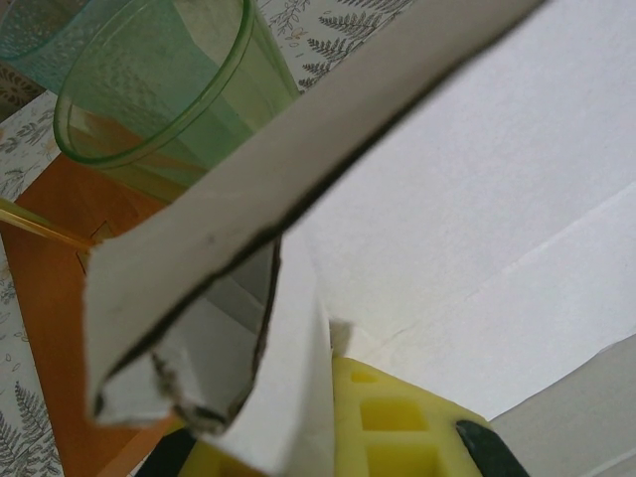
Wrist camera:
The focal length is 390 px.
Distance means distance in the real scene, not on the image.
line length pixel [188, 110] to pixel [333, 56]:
0.146 m
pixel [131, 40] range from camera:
0.153 m
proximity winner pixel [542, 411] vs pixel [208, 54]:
Pixel [542, 411]
